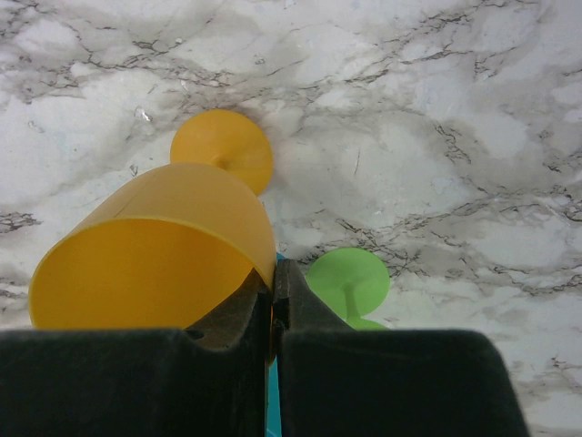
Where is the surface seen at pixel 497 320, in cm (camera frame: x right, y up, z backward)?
(19.2, -9.3, -33.1)

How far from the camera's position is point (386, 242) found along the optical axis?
0.995ft

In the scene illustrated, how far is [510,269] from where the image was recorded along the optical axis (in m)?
0.309

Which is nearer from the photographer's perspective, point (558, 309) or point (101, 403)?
point (101, 403)

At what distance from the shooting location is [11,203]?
300 millimetres

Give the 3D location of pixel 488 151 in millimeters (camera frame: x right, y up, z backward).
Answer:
(149, 52, -270)

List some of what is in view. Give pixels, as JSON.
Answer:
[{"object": "orange plastic wine glass", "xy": [155, 256]}]

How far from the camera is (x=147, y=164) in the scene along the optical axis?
0.283 meters

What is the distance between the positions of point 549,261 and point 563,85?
146 millimetres

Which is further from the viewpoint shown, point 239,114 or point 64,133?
point 64,133

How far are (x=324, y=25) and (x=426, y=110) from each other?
94mm

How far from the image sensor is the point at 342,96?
258 millimetres

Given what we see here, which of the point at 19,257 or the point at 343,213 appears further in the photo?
the point at 19,257

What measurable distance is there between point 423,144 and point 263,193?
0.423 feet

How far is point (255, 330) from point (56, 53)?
27.6cm

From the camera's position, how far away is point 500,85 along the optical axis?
25.1 cm

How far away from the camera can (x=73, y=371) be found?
3.2 centimetres

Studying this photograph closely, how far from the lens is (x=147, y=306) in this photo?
0.537ft
